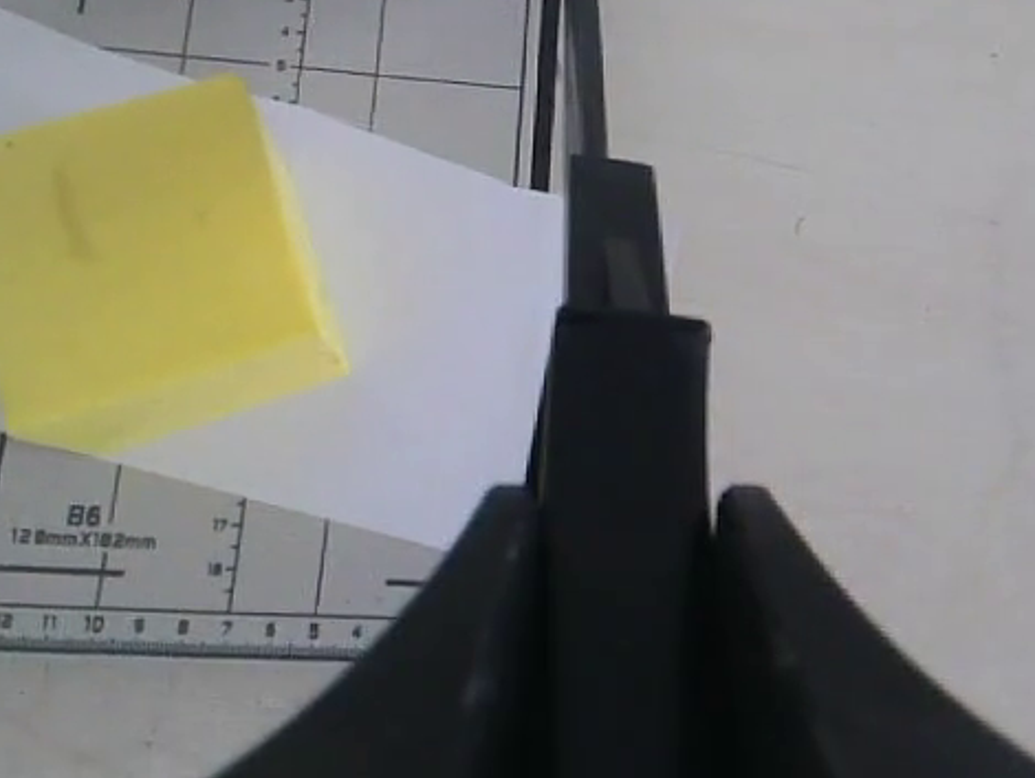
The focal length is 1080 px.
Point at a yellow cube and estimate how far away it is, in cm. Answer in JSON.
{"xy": [133, 234], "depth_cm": 21.6}
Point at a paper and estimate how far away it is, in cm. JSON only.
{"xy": [441, 256], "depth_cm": 28.2}
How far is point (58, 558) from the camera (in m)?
0.256
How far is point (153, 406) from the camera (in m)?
0.224
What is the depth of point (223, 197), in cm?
22.0
